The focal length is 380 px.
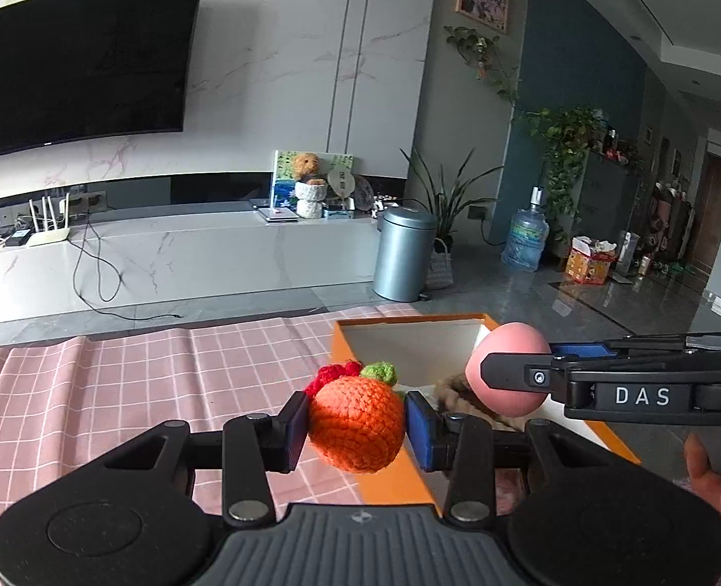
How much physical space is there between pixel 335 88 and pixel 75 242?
134.2 cm

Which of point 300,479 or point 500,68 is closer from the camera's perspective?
point 300,479

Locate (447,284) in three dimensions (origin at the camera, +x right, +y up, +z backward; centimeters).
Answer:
(44.3, 4.5, -189.7)

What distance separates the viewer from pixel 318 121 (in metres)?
1.663

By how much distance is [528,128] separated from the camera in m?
2.206

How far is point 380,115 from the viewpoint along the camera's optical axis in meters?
1.781

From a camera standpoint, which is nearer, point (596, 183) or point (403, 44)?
point (403, 44)

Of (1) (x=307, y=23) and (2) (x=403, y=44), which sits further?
(2) (x=403, y=44)

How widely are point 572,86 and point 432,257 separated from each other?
1953mm

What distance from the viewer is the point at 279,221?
1.588 m

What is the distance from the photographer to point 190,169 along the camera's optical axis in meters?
1.497

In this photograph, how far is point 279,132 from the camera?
1606mm

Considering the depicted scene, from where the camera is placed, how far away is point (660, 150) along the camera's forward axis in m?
3.275

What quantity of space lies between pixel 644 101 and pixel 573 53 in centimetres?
154.8

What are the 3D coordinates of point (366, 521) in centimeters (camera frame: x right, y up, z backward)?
(0.1, -4.0, -5.7)

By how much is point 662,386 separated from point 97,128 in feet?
5.570

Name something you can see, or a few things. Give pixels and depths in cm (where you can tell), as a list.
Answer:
- orange box [410,323]: 45.2 cm
- white TV bench [183,257]: 140.1 cm
- grey bin [405,254]: 163.3 cm
- pink checked cloth [157,378]: 44.7 cm
- ball [511,348]
- orange crocheted fruit [354,424]: 12.4 cm

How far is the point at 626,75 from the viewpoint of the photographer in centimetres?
246.4
